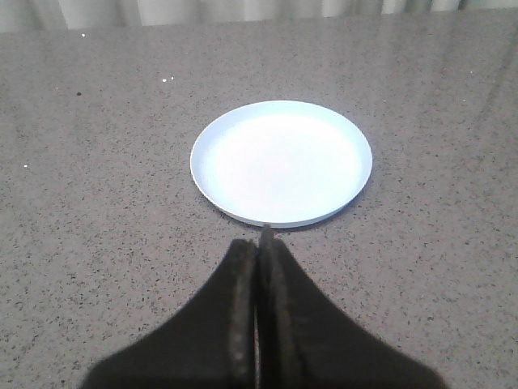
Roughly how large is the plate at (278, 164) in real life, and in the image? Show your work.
True span ~ 18.1 cm
Edges: (190, 164), (371, 164)
Apparent span = 371 - 190 = 181 px
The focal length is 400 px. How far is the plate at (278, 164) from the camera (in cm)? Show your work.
Depth = focal length * true span / apparent span = 400 * 18.1 / 181 = 40.0 cm
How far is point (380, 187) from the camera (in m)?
0.394
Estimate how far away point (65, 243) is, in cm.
36.3
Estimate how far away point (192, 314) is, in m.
0.077
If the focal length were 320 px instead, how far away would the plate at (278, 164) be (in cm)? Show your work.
Depth = focal length * true span / apparent span = 320 * 18.1 / 181 = 32.0 cm
